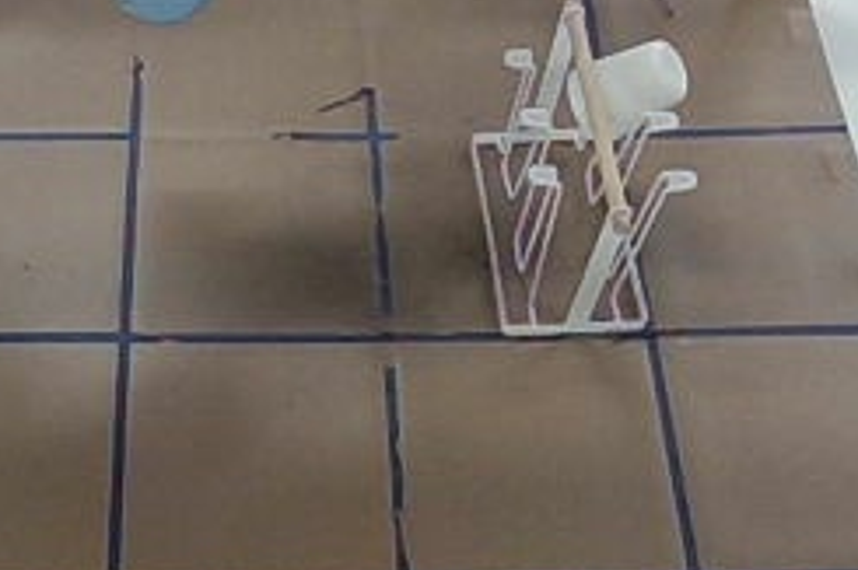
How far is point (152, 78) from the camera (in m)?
1.340
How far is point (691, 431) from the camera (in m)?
1.125
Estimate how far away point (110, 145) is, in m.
1.297
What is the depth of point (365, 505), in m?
1.095
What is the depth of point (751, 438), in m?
1.120
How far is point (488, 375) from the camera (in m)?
1.159
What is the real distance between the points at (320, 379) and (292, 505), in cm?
12.5
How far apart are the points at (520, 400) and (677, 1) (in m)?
0.539
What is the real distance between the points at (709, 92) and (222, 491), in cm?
66.3
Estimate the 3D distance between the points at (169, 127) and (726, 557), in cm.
66.8
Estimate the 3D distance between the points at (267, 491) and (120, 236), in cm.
30.2
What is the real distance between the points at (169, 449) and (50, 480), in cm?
10.6
